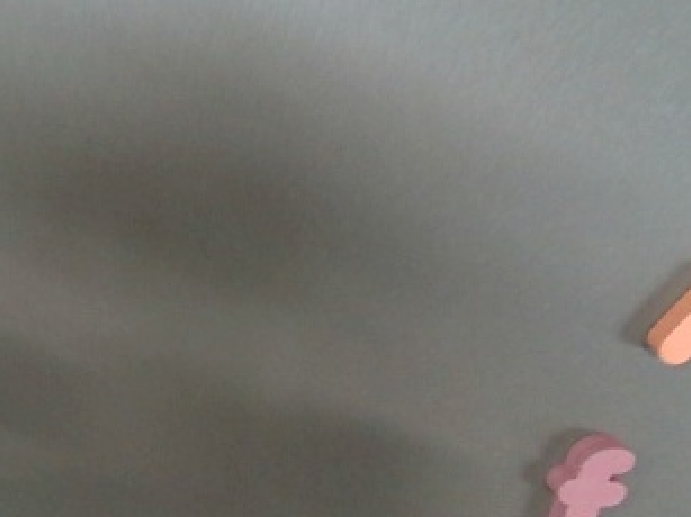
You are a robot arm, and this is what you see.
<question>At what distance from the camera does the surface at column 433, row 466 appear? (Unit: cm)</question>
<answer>roughly 22.0cm</answer>
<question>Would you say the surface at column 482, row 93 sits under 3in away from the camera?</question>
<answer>no</answer>
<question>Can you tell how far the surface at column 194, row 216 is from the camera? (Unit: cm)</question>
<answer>roughly 18.9cm</answer>
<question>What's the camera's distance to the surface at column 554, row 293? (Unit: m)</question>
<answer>roughly 0.210m</answer>
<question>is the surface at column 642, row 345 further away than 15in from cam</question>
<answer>no</answer>
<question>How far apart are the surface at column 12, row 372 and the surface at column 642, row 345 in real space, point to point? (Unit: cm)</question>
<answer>roughly 14.9cm</answer>
